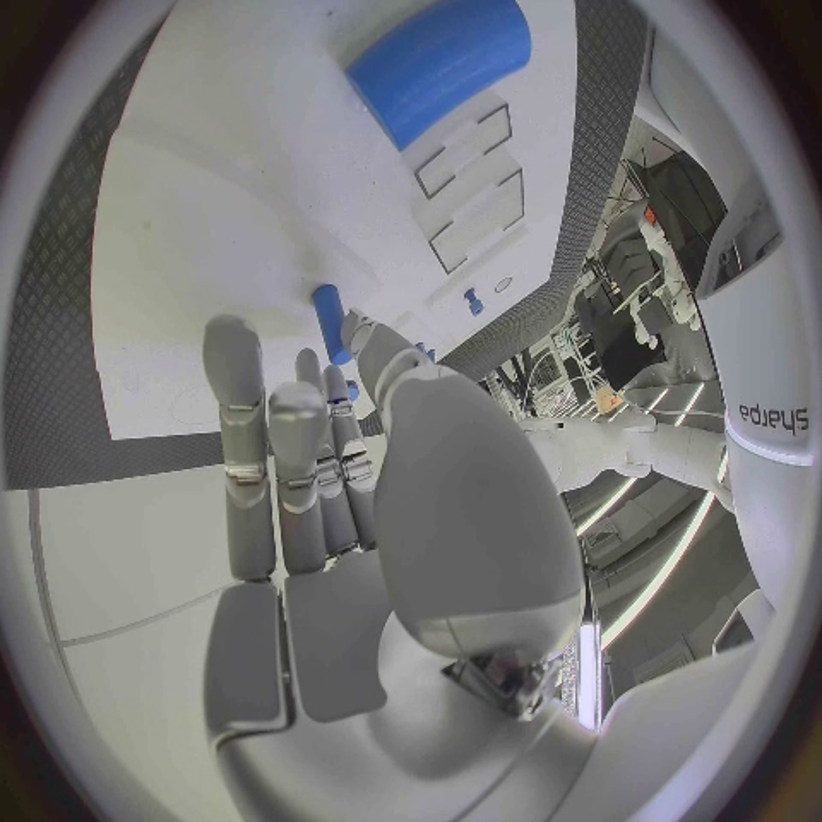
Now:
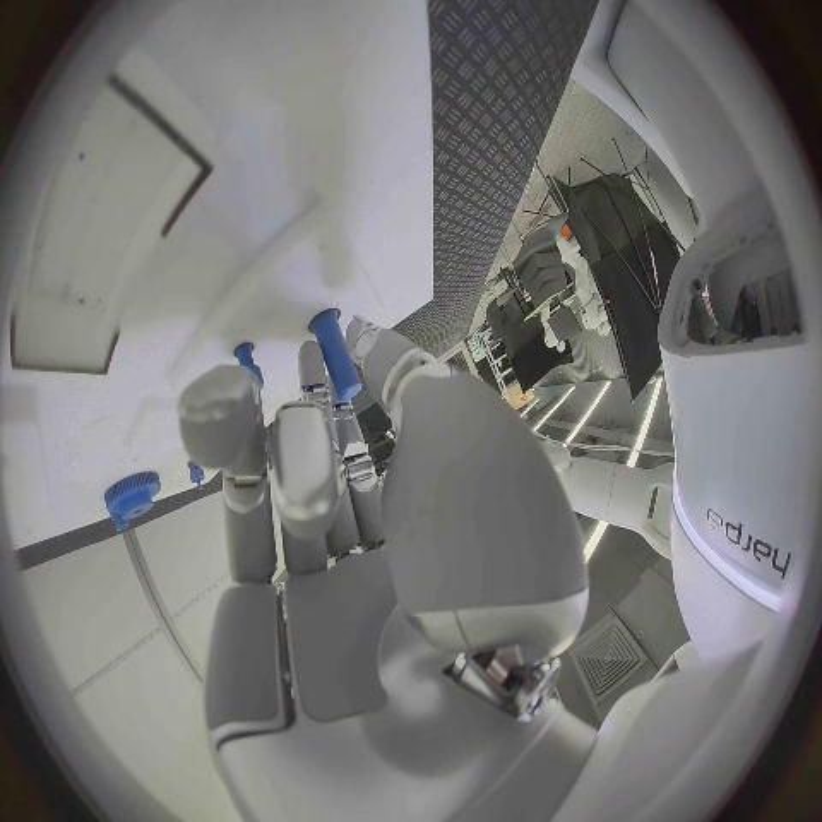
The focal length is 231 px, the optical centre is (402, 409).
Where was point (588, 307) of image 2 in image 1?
[678, 298]
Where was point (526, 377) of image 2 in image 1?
[617, 378]
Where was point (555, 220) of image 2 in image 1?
[637, 204]
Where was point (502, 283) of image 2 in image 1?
[589, 274]
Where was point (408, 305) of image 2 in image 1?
[536, 271]
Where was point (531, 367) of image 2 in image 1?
[622, 366]
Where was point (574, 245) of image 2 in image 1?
[658, 230]
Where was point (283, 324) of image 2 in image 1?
[479, 263]
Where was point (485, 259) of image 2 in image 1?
[585, 238]
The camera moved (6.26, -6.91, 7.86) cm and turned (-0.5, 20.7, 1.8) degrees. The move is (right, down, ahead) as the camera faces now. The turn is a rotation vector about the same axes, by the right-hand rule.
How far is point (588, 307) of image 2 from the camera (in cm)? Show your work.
Same point in image 1: (678, 298)
Lens distortion: too large to triangulate
Depth ≈ 191.8 cm
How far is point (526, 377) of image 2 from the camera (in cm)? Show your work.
Same point in image 1: (617, 378)
Lens distortion: too large to triangulate
Depth ≈ 248.9 cm
